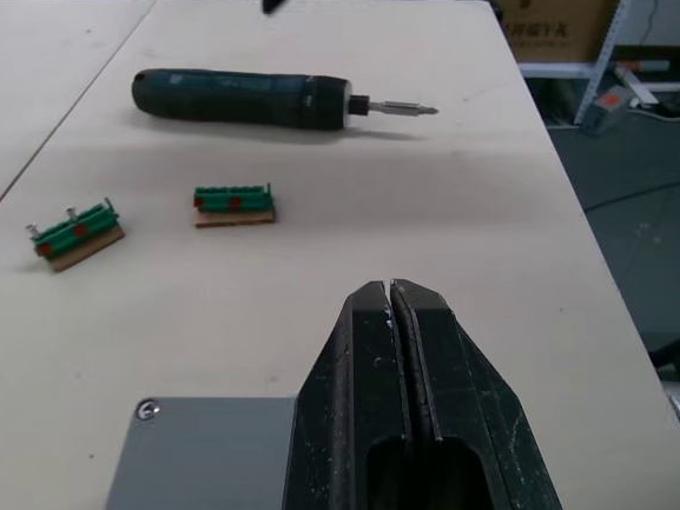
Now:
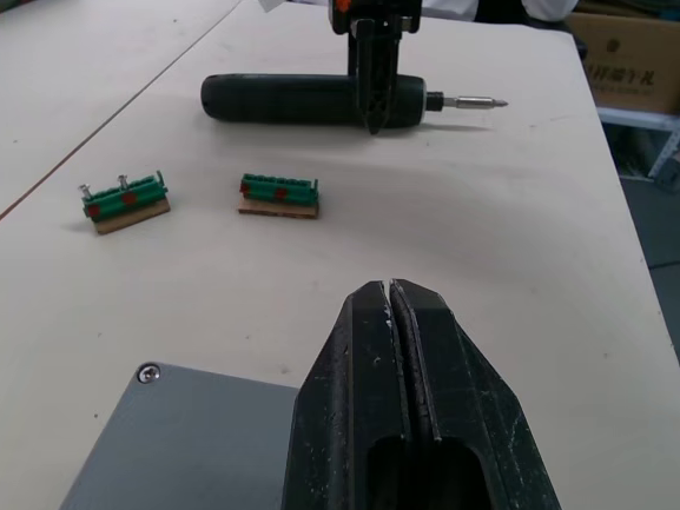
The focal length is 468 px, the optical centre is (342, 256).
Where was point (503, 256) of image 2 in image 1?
[457, 232]
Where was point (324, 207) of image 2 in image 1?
[280, 210]
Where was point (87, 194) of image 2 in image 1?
[36, 234]
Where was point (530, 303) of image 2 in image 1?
[489, 273]
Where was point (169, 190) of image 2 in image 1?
[120, 215]
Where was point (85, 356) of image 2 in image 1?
[69, 399]
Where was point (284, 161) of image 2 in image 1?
[232, 168]
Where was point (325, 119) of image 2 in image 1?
[266, 119]
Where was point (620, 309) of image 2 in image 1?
[568, 265]
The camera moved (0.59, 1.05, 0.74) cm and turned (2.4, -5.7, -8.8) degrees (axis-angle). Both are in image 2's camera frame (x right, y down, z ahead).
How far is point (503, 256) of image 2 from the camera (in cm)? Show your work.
Same point in image 1: (457, 232)
Lens distortion: small
Corrected for the turn = (457, 232) rotated by (-2.4, 5.7, 8.8) degrees = (508, 273)
Shift in y = 273 − 256 = 17 px
Pixels from centre = 273 − 256 = 17 px
Depth = (focal length × move down − pixels from centre × move ahead) ÷ shift = (468 × 1.05 − 17 × 0.74) ÷ 17 = (491.4 − 12.58) ÷ 17 = 478.82 ÷ 17 = 28.2 cm
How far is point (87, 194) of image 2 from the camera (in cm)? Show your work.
Same point in image 1: (36, 234)
Lens distortion: small
Corrected for the turn = (36, 234) rotated by (-2.4, 5.7, 8.8) degrees = (104, 214)
Shift in y = 214 − 194 = 20 px
Pixels from centre = 214 − 256 = -42 px
Depth = (focal length × move down − pixels from centre × move ahead) ÷ shift = (468 × 1.05 − (-42) × 0.74) ÷ 20 = (491.4 − (-31.08)) ÷ 20 = 522.48 ÷ 20 = 26.1 cm
